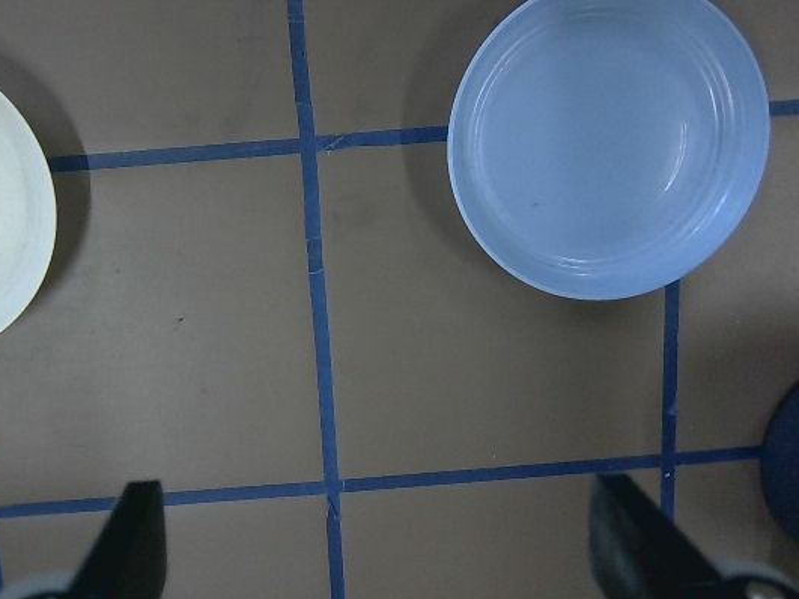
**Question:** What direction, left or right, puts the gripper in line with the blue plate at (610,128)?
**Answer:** right

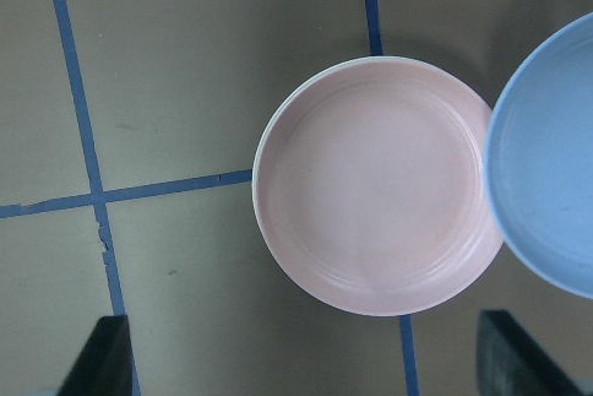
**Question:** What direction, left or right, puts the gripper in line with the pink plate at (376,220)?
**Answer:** right

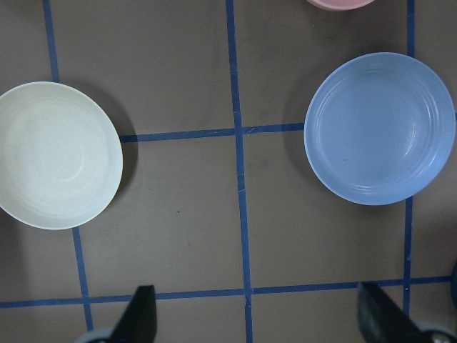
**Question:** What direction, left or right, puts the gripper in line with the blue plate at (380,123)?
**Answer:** right

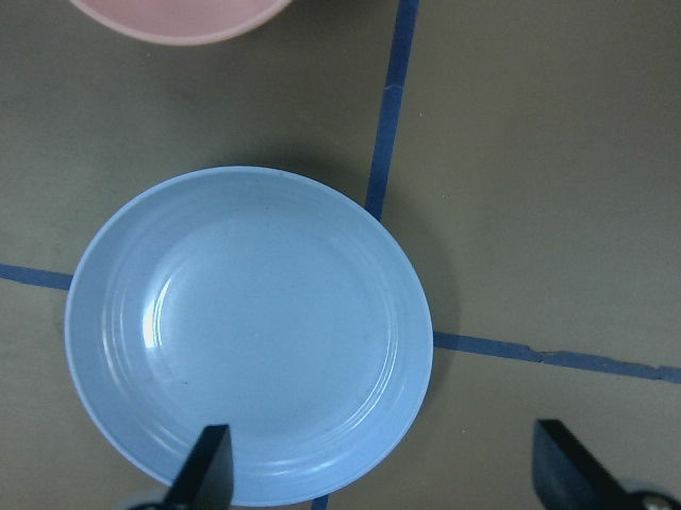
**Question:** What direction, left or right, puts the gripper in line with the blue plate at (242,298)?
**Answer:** left

